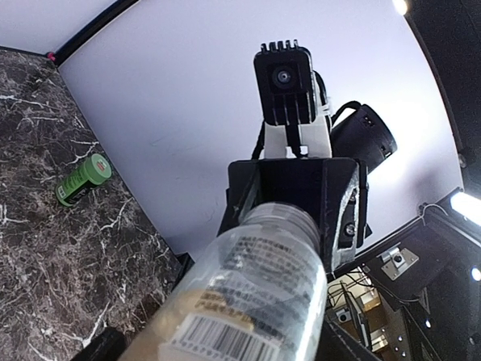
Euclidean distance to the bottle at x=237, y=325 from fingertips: 0.04 meters
